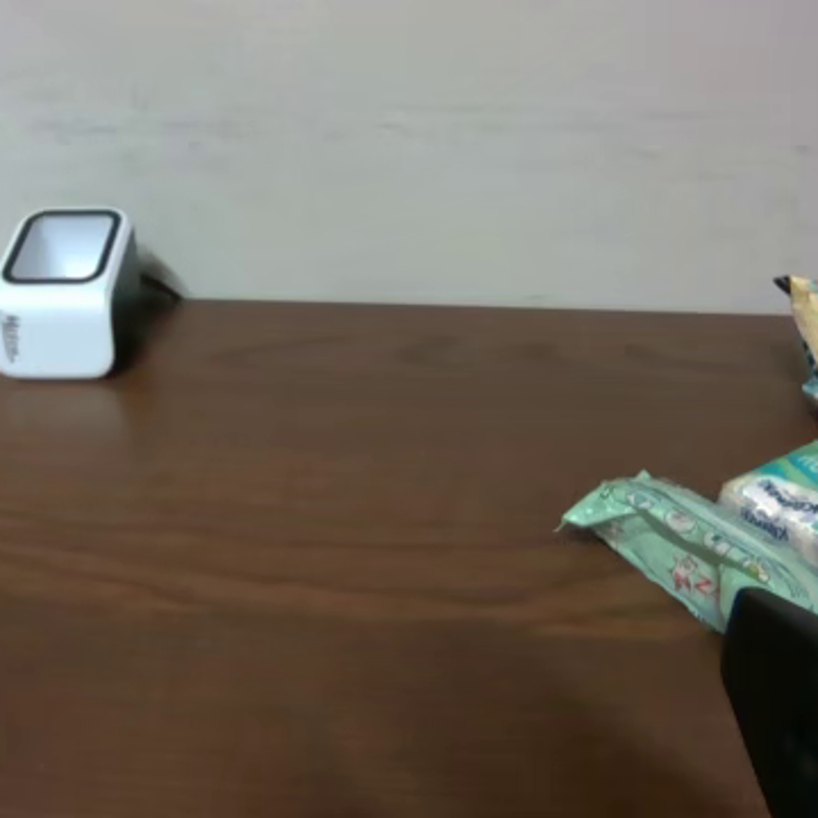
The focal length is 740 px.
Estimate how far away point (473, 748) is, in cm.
26.5
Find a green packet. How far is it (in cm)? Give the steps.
Pixel: (700, 553)
Opposite edges: (697, 616), (749, 527)
Size in the image = √((749 − 697)² + (616 − 527)²) = 103 px
Actual size ≈ 4.2 cm
Depth = focal length × actual size ÷ size in the image = 740 × 4.2 ÷ 103 = 30.2 cm
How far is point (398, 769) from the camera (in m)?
0.259
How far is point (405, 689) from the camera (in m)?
0.288
